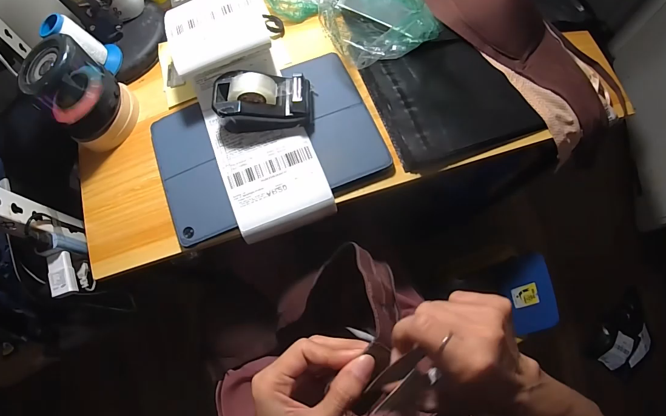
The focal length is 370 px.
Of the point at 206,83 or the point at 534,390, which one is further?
the point at 206,83

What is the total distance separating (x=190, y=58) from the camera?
33.1 cm

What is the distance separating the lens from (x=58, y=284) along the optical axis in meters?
0.349

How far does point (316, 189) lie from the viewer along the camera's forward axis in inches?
14.87

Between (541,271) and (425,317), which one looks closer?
(425,317)

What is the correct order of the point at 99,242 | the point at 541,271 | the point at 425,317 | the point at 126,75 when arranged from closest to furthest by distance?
1. the point at 425,317
2. the point at 99,242
3. the point at 126,75
4. the point at 541,271

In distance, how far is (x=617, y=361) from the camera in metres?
0.921

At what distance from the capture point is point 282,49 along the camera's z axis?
436 millimetres

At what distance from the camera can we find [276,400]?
21.1cm

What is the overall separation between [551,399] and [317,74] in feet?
1.315

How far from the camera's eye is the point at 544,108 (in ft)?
1.333

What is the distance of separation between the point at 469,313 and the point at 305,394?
0.126 meters

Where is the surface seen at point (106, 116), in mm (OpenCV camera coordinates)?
(-254, -107, 355)

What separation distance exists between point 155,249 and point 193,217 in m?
0.059

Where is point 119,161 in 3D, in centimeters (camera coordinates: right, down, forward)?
(-25.9, -6.0, 39.9)

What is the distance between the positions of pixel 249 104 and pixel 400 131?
161mm

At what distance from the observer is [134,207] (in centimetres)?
38.1

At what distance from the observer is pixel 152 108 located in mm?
420

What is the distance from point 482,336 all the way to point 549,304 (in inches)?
19.39

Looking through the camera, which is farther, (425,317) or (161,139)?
(161,139)

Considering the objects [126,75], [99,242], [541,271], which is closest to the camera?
[99,242]

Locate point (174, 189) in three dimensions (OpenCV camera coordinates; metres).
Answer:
(-0.173, -0.022, 0.382)

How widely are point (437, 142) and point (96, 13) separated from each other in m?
0.442
